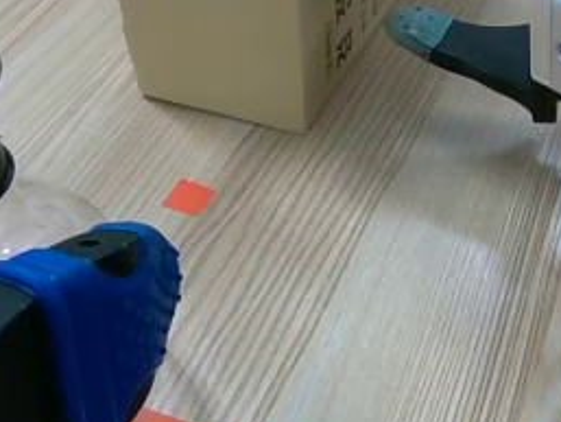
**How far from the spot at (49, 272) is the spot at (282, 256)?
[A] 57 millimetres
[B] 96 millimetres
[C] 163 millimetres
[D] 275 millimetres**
[D]

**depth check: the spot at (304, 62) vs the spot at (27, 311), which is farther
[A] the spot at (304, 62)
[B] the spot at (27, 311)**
[A]

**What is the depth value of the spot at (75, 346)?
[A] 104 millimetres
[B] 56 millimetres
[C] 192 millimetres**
[A]

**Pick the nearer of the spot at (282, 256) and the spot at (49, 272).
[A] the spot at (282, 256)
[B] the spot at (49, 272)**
[B]

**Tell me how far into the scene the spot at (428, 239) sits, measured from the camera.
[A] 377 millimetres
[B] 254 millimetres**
[A]

